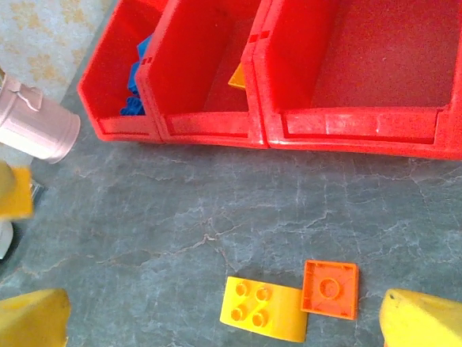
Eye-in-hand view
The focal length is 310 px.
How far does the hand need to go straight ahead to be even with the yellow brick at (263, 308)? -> 3.1 in
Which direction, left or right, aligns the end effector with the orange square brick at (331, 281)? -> right
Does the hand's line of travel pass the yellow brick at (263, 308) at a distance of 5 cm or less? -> nope
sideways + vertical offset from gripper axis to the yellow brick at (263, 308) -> 1.0 in to the right, then 3.4 in down
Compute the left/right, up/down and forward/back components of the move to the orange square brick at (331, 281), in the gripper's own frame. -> 2.6 in to the right, then 2.6 in down, then 3.1 in forward
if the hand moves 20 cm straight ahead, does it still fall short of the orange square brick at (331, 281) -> nope
